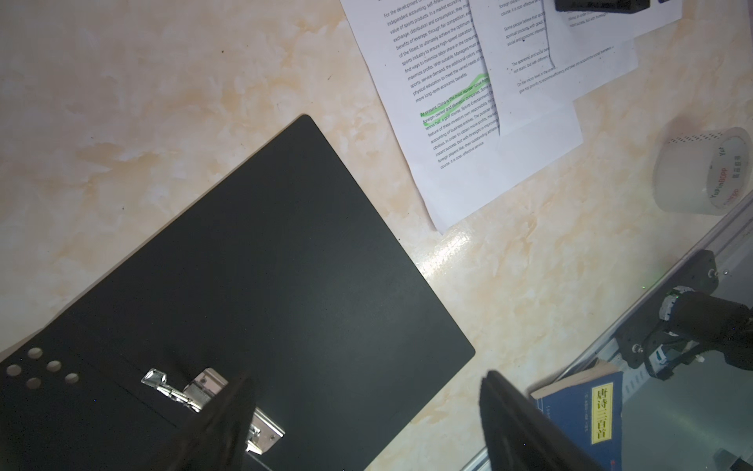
What's the distance from my viewpoint to the metal clip seen at column 265, row 432?
A) 257mm
B) 122mm
-> A) 257mm
Operator check: the metal clip seen at column 265, row 432 left or right of TCP?
A) right
B) left
-> B) left
Tell me whether the jaws would still fall short of the yellow label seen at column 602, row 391 once pushed 100mm along their axis.
A) Yes
B) No
-> A) Yes
You're trying to reach the yellow label. Move left or right?
A) left
B) right
-> B) right
